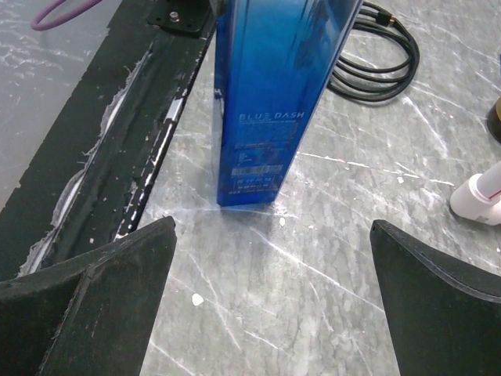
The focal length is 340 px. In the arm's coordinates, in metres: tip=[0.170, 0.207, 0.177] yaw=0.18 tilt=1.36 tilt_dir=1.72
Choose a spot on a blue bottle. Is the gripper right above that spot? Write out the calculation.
Blue bottle: pixel (281, 38)
Where the gripper would land: (254, 297)
Offset right in the picture: about 0.001 m
Offset up in the picture: about 0.090 m
Picture right, in the arm's axes = (cos(yaw), sin(yaw)) = (cos(0.18), sin(0.18)) = (0.984, 0.179)
Picture up, in the arm's axes = (-sin(yaw), cos(yaw)) = (-0.179, 0.984)
Move = offset right * picture right + offset up * picture up = 0.001 * (0.984, 0.179) + 0.090 * (-0.179, 0.984) = (-0.015, 0.089) m
Goal = tip + move = (0.170, 0.207) + (-0.015, 0.089) = (0.155, 0.296) m
Length of the move = sqrt((-0.015)^2 + 0.089^2) = 0.090 m
Lined up (within 0.02 m)? 0.090 >= 0.02, so no
